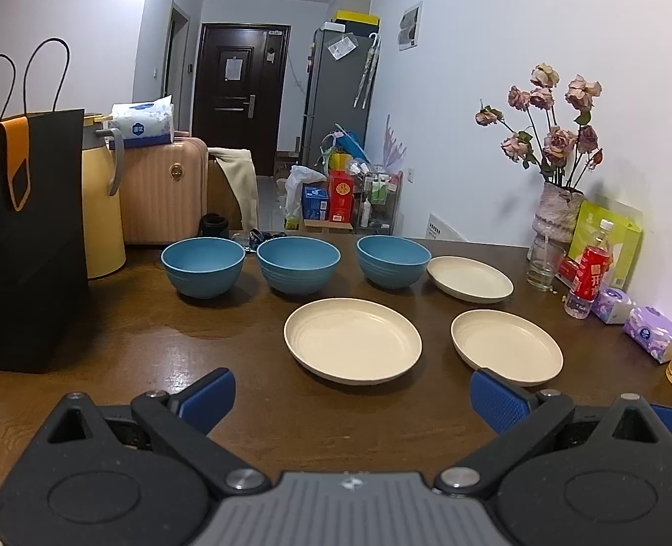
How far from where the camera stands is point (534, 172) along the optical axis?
1.122 metres

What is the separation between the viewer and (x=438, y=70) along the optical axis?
1.822 metres

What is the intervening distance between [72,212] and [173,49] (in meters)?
4.035

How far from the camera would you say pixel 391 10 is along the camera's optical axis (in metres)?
2.585

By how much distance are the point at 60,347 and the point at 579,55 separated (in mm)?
1474

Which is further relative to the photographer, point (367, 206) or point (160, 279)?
point (367, 206)

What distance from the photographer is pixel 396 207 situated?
247.9 centimetres

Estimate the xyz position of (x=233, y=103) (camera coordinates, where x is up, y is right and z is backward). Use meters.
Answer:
(2.304, -1.413, -4.543)

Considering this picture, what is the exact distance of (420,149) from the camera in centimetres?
208.7

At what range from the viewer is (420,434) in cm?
39.8

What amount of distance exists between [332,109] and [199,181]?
2720 mm

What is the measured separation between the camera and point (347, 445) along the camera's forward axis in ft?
1.238

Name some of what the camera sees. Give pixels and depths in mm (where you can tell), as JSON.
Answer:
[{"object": "black paper bag", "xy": [19, 243]}, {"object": "glass", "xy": [545, 265]}, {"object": "yellow jug", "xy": [102, 208], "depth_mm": 595}, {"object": "bench", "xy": [237, 346], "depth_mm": 516}, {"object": "red-labelled bottle", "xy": [589, 272], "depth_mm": 654}]

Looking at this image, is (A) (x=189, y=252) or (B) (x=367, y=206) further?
(B) (x=367, y=206)

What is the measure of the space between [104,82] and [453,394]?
3115 millimetres

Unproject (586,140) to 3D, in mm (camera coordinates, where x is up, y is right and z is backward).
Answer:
(328, 605, -706)

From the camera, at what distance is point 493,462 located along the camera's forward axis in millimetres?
63
